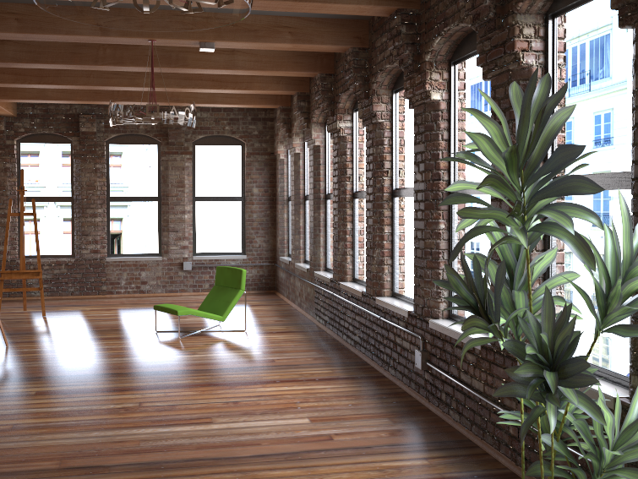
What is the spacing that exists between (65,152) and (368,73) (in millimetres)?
7425

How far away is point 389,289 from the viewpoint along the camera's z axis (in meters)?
7.33

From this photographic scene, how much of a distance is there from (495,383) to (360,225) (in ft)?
12.9

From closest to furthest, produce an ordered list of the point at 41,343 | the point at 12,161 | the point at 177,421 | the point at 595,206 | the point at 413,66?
1. the point at 595,206
2. the point at 177,421
3. the point at 413,66
4. the point at 41,343
5. the point at 12,161

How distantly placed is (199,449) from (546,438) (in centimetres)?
253

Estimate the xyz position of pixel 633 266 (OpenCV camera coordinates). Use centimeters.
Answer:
(115, 10, 275)

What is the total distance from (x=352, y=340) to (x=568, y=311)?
5.45m

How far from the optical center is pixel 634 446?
295 centimetres

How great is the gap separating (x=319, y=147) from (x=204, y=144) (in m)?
3.88

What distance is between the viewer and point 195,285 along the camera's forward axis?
523 inches

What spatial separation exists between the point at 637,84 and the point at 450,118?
254cm

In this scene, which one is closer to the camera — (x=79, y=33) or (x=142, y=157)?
(x=79, y=33)

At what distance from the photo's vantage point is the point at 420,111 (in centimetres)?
601

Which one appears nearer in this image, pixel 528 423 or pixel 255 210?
pixel 528 423

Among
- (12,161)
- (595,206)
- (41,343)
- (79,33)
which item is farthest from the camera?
(12,161)

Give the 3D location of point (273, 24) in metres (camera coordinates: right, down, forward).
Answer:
(-0.43, -2.04, 7.08)

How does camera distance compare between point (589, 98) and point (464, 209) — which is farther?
point (589, 98)

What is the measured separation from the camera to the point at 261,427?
535 cm

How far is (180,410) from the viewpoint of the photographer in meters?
5.81

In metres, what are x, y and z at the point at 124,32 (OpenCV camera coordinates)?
(-1.78, -1.89, 6.80)

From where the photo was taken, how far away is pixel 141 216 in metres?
13.2

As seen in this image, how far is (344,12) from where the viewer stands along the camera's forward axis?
5945 mm

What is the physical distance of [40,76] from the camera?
30.9 feet
